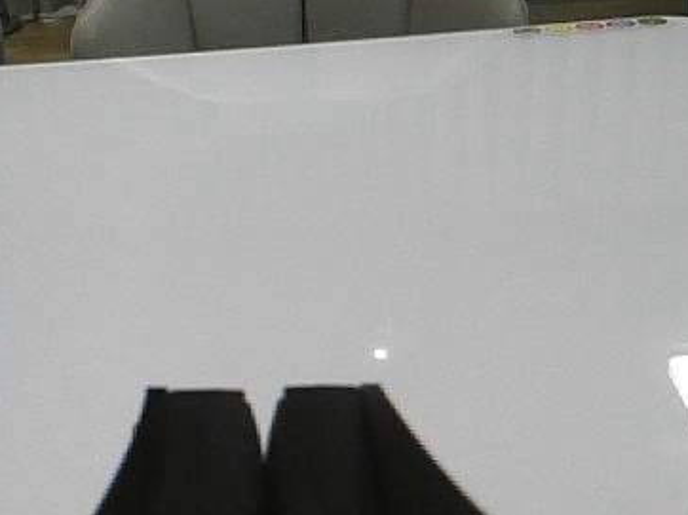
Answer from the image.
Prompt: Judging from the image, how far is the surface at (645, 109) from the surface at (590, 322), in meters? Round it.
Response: Roughly 0.29m.

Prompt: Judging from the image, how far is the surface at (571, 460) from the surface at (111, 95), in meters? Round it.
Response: Roughly 0.55m.

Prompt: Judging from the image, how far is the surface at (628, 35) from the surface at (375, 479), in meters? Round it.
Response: Roughly 0.83m.

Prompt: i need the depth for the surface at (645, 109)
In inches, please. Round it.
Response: Roughly 28in.

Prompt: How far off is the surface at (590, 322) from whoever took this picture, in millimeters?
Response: Roughly 465mm.

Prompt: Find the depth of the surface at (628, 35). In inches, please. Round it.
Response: Roughly 34in.

